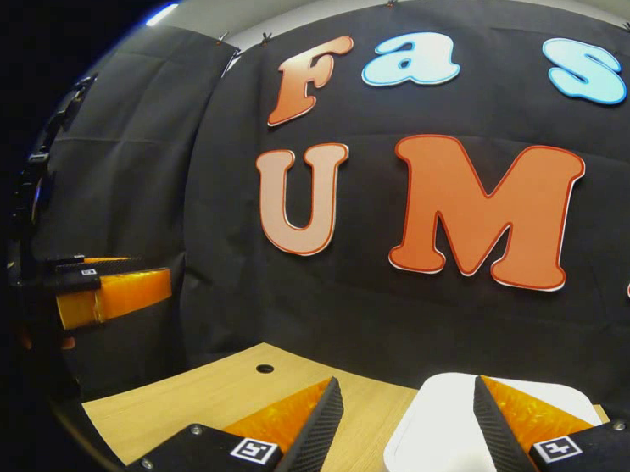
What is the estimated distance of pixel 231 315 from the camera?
81.6 cm

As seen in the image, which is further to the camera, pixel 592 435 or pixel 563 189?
pixel 563 189

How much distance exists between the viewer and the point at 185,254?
2.572 ft

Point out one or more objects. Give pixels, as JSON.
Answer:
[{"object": "closed white bin", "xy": [445, 454]}]

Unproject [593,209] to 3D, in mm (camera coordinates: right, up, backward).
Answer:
(437, 72, -265)

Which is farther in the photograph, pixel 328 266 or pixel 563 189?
pixel 328 266

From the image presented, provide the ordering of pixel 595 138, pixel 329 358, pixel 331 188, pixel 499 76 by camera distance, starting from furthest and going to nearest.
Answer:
pixel 329 358 → pixel 331 188 → pixel 499 76 → pixel 595 138

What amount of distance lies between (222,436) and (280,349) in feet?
2.696

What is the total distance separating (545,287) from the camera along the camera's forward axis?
33.3cm

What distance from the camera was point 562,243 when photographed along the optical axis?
0.308 meters

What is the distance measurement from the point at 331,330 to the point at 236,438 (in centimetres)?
63.3

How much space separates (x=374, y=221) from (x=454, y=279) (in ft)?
0.665

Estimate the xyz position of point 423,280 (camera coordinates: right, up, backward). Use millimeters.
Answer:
(207, -98, -486)

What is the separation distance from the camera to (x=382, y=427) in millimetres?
426

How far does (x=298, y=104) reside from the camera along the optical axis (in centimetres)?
62.2

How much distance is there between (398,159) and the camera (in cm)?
48.0

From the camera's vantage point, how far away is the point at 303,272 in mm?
684

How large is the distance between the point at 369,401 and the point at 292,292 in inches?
14.89
